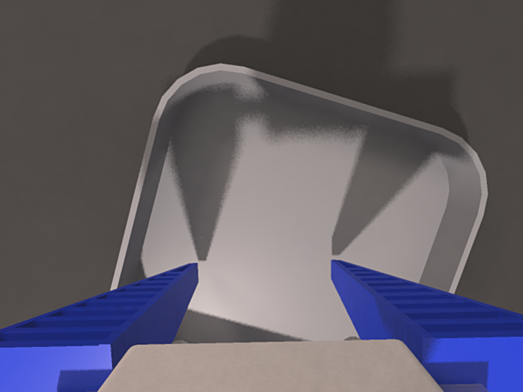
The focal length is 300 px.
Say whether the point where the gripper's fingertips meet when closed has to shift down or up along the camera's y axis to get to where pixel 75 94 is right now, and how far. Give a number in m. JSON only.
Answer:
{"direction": "up", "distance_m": 0.090}

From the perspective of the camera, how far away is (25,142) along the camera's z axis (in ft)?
0.51

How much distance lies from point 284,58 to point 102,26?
92 mm

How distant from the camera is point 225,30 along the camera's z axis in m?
0.15

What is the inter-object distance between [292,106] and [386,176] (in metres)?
0.06

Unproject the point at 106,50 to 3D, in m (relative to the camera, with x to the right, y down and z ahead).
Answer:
(-0.078, -0.073, 0.150)

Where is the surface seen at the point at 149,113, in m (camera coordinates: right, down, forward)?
(-0.058, -0.043, 0.153)

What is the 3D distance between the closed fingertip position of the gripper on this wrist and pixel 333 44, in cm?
12.0

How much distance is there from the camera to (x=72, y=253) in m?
0.16

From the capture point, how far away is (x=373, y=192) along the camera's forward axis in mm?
157

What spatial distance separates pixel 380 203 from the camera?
0.516ft

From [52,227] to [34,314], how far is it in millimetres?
51

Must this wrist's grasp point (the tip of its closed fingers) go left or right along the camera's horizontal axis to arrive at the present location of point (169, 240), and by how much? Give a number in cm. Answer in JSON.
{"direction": "left", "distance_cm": 5.0}

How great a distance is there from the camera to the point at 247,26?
149 mm

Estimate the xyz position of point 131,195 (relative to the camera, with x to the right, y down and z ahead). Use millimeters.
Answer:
(-69, -1, 158)

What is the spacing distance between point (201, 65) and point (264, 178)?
6.6 centimetres

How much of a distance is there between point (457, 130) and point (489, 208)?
0.153 feet

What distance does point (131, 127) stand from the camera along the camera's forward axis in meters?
0.15

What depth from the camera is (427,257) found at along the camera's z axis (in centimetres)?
16.1

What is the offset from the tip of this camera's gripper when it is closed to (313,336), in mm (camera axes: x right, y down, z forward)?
(27, 41, 16)

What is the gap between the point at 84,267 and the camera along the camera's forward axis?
0.16m

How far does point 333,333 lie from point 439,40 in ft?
0.54
